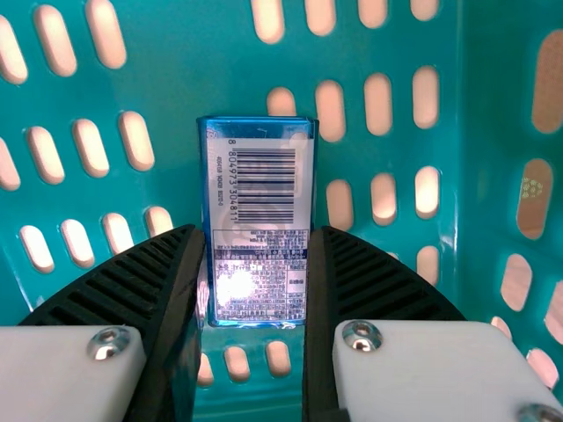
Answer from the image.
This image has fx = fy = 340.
If the basket located at x=435, y=96 stays put, which way does the barcode go to reach it, right or left?
=> Right.
Starting from the basket located at x=435, y=96, which way in the image do you go to reach the barcode: up or down?
=> Down.
If the gripper fingers can only open to 0.04 meters, is the barcode too wide to fit between them? Reply YES or NO.
=> NO.
